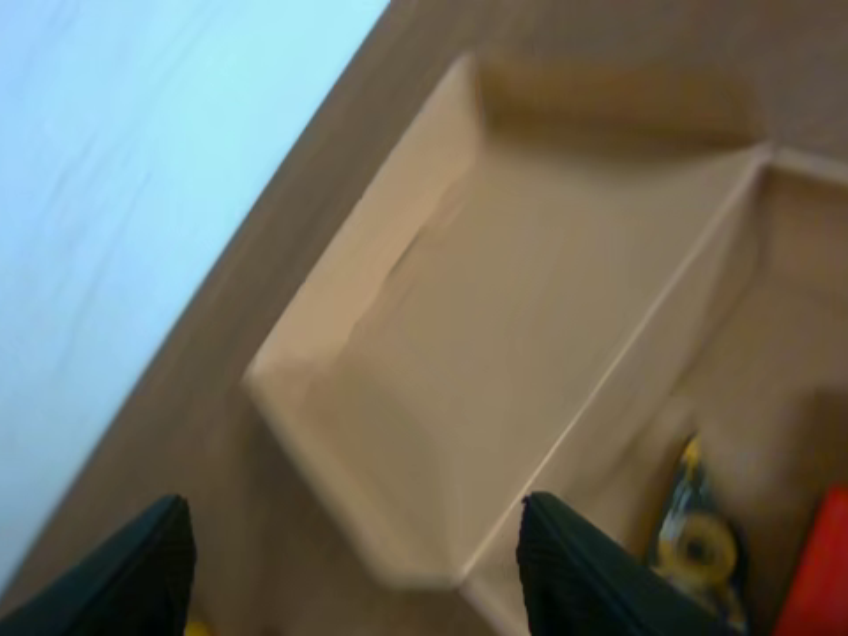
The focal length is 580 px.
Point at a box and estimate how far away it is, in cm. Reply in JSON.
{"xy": [606, 274], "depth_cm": 22.1}
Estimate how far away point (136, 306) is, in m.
0.49
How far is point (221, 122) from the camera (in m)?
0.46
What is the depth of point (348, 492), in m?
0.23
